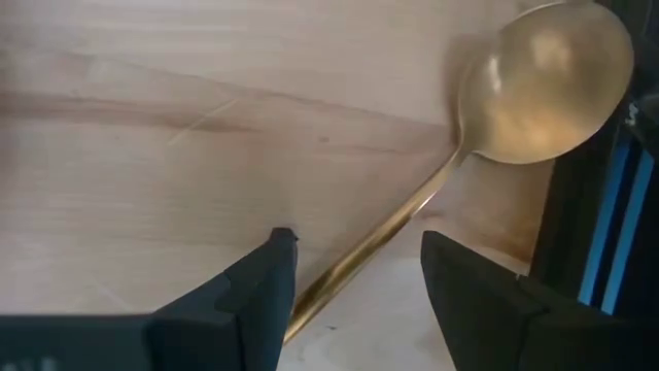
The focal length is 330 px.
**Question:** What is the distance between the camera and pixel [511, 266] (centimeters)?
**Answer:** 12.1 cm

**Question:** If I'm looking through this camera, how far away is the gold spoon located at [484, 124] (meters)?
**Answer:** 0.104 m

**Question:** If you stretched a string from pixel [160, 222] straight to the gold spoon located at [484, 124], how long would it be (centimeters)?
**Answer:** 9.8 cm

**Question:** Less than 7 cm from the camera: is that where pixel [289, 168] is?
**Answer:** no

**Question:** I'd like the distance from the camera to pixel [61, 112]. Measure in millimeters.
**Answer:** 76 mm

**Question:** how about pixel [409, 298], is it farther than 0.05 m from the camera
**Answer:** yes

